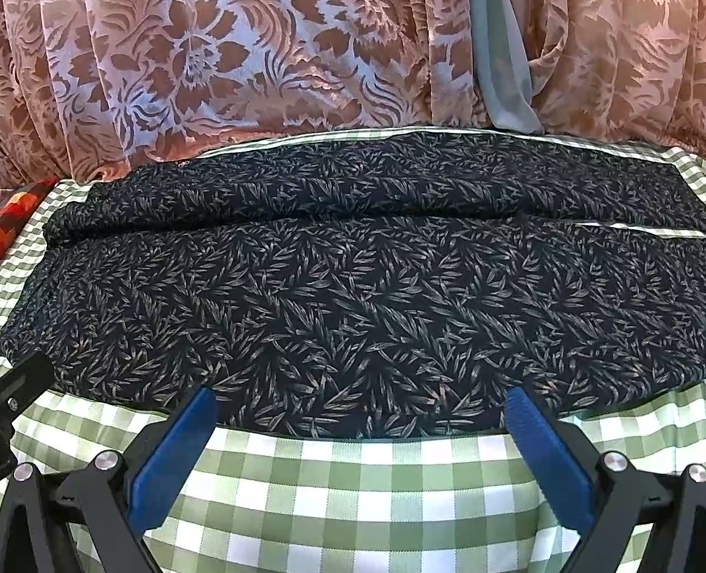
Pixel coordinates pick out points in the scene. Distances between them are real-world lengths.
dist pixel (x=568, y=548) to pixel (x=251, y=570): 143mm
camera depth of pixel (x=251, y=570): 111mm
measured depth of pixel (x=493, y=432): 155mm
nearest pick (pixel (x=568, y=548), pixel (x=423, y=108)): pixel (x=568, y=548)
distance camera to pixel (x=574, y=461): 64mm
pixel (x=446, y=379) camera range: 176mm
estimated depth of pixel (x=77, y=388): 171mm
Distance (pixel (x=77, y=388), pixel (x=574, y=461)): 263mm
